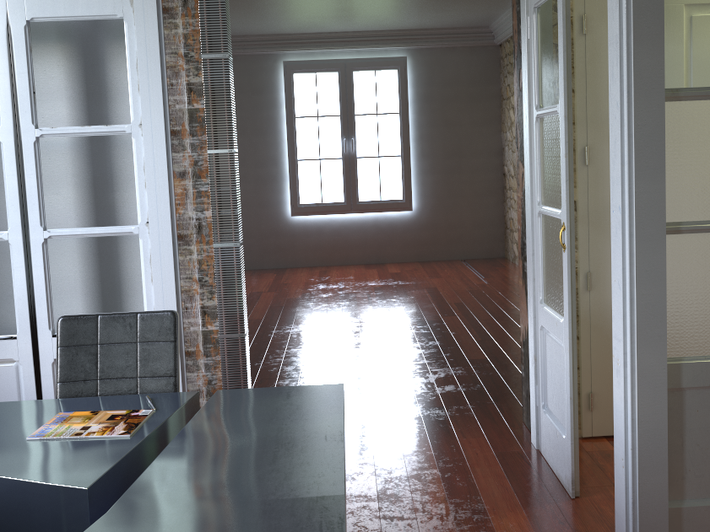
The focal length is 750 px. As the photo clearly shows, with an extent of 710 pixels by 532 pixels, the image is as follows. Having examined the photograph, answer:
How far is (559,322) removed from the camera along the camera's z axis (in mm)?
3129

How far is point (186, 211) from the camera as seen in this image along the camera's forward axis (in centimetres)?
320

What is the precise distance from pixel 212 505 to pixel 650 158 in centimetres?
160

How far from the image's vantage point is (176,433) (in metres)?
2.42

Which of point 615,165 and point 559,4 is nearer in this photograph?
point 615,165

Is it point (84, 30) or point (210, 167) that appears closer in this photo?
point (210, 167)

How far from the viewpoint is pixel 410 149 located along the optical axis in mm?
9682

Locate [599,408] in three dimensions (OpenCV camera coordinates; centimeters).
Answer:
(120, 70, 369)

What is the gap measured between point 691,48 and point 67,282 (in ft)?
9.40

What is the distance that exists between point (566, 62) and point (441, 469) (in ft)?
6.15

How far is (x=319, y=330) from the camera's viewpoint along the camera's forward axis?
626 cm

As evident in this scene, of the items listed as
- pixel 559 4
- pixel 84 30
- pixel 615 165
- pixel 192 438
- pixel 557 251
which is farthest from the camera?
pixel 84 30

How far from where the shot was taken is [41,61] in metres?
3.45

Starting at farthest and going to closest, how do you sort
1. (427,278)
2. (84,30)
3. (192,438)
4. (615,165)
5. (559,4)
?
1. (427,278)
2. (84,30)
3. (559,4)
4. (615,165)
5. (192,438)

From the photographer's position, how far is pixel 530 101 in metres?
3.38

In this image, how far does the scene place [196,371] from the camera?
3.31m

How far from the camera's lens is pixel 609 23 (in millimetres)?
2302

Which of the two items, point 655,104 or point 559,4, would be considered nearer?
point 655,104

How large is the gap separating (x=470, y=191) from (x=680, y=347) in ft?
24.4

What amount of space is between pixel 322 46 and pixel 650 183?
25.2 feet

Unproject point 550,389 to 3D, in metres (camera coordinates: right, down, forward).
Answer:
(0.88, 0.55, 3.39)

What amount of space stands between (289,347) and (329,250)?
165 inches

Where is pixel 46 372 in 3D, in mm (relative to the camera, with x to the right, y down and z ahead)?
(-1334, 458, 3306)
